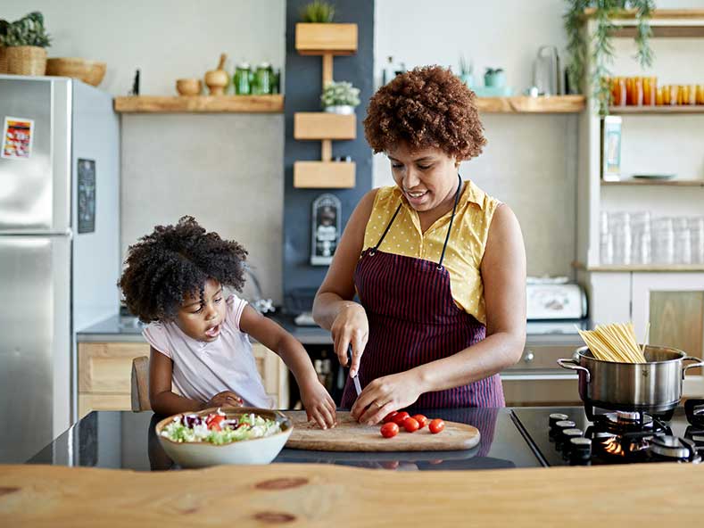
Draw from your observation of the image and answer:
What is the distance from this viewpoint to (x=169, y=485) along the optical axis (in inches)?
54.1

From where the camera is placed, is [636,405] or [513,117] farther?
[513,117]

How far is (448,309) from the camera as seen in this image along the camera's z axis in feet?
7.38

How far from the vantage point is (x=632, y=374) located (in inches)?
72.1

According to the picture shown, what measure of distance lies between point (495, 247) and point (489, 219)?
0.26ft

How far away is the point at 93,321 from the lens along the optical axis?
430 centimetres

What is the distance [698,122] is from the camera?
462 cm

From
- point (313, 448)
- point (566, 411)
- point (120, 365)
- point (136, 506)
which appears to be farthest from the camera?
point (120, 365)

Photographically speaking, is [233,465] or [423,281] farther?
[423,281]

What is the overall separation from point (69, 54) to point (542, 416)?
3.52 metres

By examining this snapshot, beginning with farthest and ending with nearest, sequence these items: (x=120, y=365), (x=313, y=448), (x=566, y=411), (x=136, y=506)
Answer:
(x=120, y=365) → (x=566, y=411) → (x=313, y=448) → (x=136, y=506)

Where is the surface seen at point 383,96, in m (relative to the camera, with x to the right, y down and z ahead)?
(0.08, -0.41, 2.20)

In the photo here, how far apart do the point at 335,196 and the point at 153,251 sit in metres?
2.36

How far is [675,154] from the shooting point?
4640 millimetres

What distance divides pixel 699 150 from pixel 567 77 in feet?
2.65

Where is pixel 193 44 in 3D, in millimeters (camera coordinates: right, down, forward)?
(-830, -1150, 4684)

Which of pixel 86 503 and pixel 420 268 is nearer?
pixel 86 503

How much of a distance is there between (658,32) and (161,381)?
128 inches

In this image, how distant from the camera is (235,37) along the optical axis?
15.3ft

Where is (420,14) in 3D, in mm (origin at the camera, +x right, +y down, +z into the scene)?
(358, -1300, 4657)

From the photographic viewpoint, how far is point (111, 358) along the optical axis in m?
4.05

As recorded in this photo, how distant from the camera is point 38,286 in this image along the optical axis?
13.1 ft

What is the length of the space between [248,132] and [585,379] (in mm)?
3150
